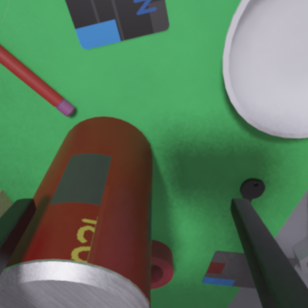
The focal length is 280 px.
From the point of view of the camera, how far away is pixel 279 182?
0.745 ft

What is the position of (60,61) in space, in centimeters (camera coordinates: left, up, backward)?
(5.8, 5.7, -17.6)

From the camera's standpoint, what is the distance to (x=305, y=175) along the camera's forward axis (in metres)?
0.22

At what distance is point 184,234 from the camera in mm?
261

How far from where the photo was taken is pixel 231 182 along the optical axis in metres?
0.23

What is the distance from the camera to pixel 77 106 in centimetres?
19.2

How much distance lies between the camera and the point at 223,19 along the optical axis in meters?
0.16

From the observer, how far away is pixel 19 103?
0.19m

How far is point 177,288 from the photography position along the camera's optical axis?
1.009ft

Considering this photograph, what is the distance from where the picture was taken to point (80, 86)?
18.5 centimetres
